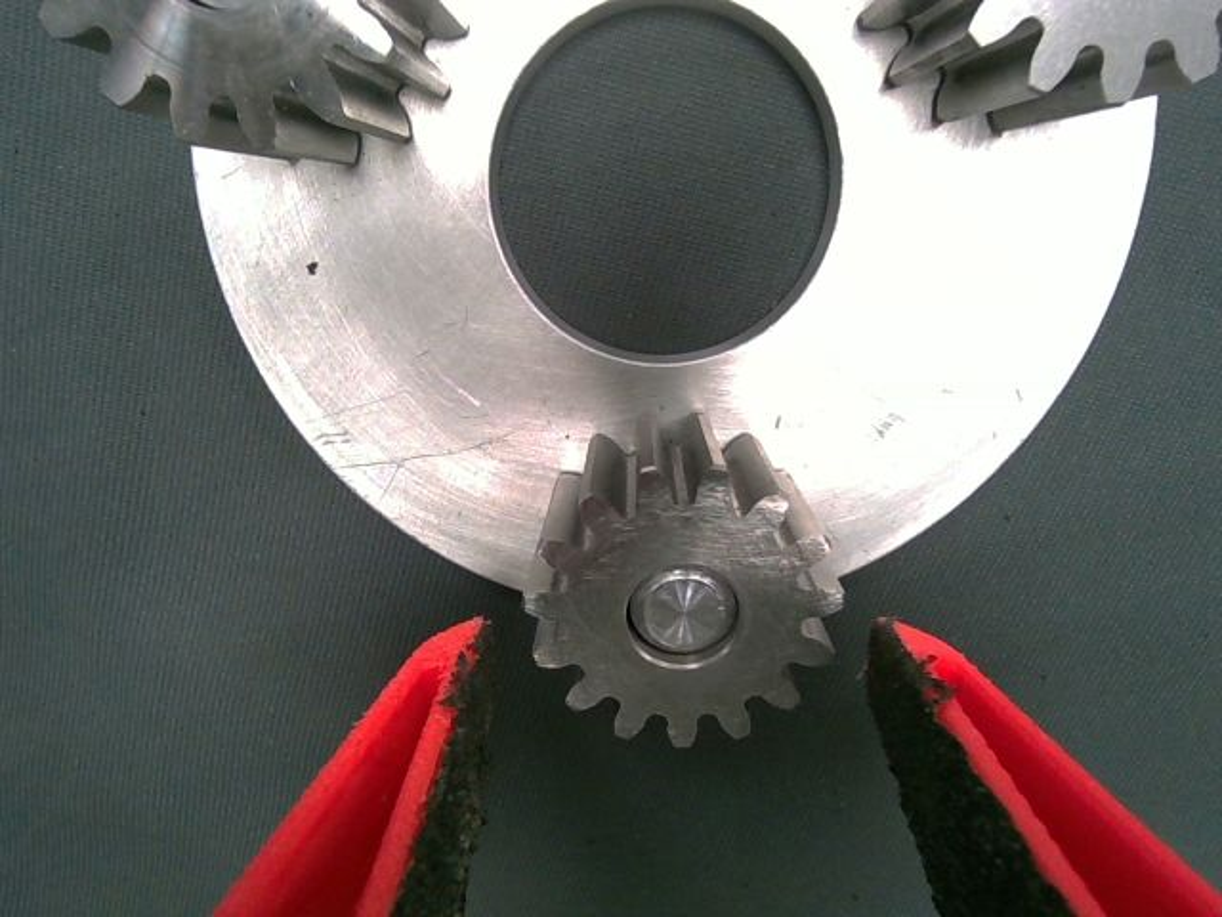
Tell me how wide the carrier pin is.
1.4 cm

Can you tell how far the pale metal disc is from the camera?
11.4 cm

